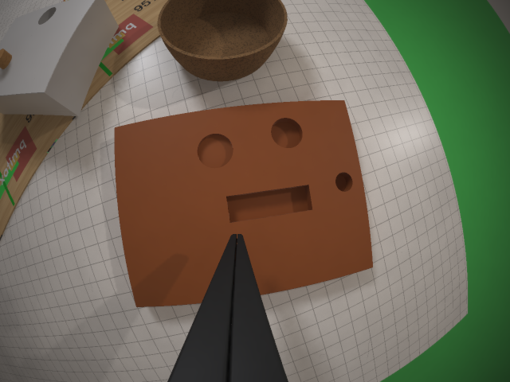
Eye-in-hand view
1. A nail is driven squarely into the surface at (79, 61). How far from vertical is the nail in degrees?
approximately 90 deg
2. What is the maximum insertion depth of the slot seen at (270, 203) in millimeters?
approximately 10 mm
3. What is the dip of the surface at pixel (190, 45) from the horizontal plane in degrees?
approximately 0 deg
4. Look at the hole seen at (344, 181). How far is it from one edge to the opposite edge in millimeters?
approximately 15 mm
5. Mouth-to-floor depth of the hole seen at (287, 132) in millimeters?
approximately 8 mm
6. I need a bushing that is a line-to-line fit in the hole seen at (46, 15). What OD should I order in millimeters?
approximately 24 mm
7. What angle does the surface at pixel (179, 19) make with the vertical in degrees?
approximately 12 deg
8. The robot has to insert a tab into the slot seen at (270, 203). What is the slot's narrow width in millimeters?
approximately 18 mm
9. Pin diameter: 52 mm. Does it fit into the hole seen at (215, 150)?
nope
